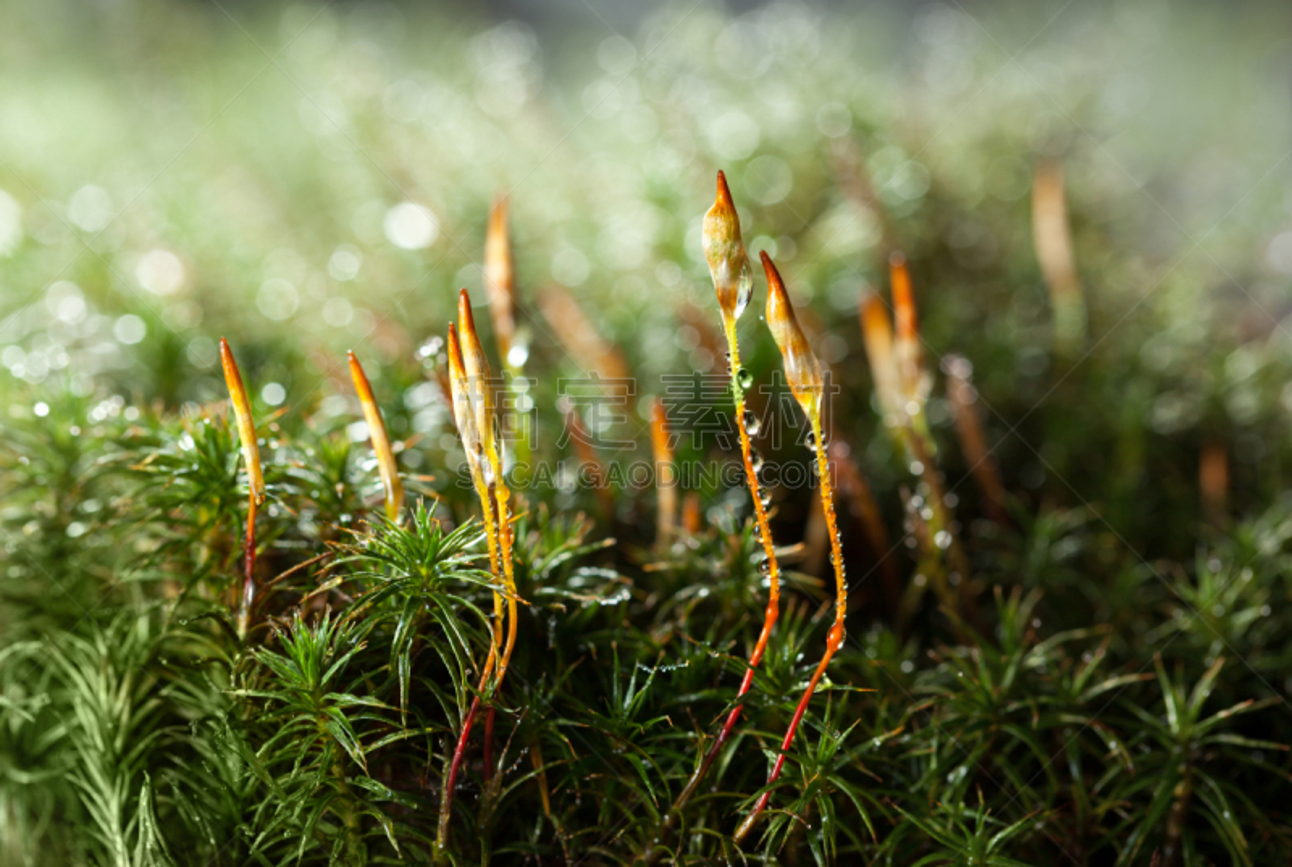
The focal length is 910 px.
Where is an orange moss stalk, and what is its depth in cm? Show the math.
Pixel: (730, 312)
Edge pixels: (653, 859), (725, 176)
Span in the image = sqrt((725 - 653)^2 + (859 - 176)^2) = 687 px
Actual span: about 3.3 cm
Distance from the camera = focal length * actual span / span in the image = 910 * 3.3 / 687 = 4.4 cm
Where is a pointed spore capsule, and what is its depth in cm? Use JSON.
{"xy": [727, 255], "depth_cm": 4.3}
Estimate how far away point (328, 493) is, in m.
0.057
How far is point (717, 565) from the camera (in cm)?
5.9
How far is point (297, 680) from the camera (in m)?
0.047
